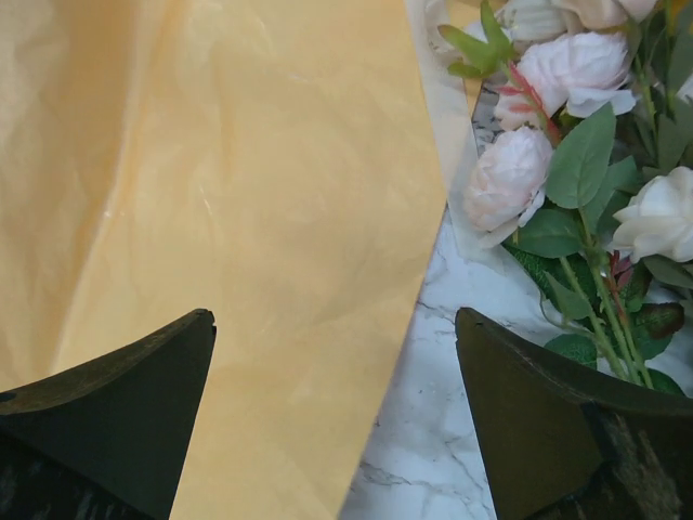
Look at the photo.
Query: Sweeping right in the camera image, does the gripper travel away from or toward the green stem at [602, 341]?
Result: toward
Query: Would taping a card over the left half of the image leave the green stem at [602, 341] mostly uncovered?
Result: yes
